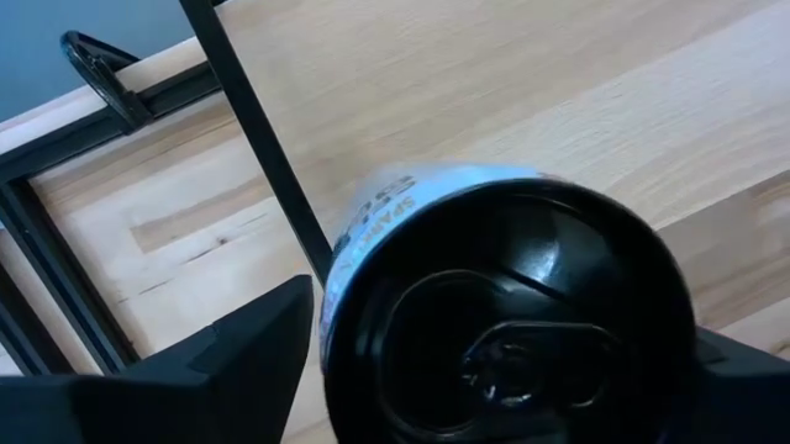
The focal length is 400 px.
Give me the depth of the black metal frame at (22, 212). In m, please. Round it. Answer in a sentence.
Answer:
That's 0.31 metres.
